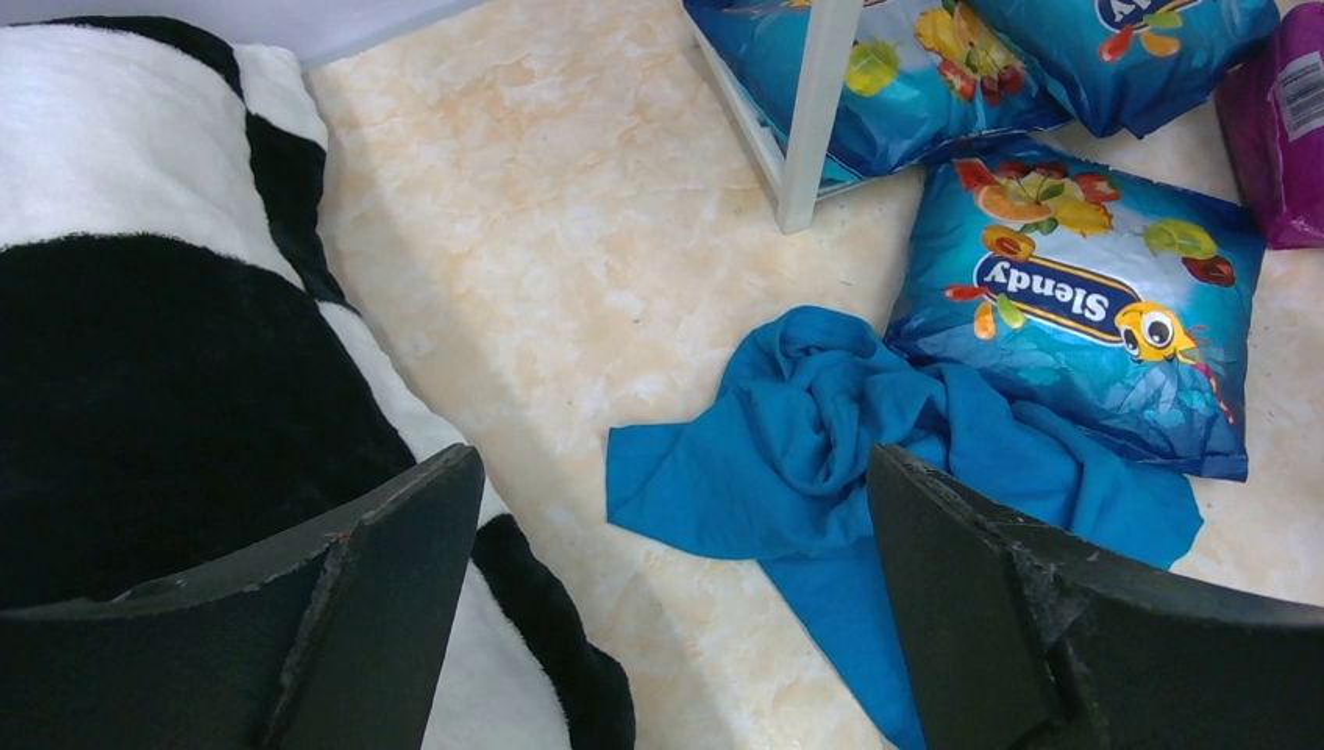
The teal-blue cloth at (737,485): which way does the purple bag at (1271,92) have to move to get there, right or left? left
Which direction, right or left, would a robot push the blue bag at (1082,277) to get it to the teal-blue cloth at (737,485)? left
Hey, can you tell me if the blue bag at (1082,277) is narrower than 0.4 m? Yes.
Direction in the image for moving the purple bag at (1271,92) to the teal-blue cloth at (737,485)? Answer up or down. down
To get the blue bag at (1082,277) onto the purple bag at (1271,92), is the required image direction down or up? up
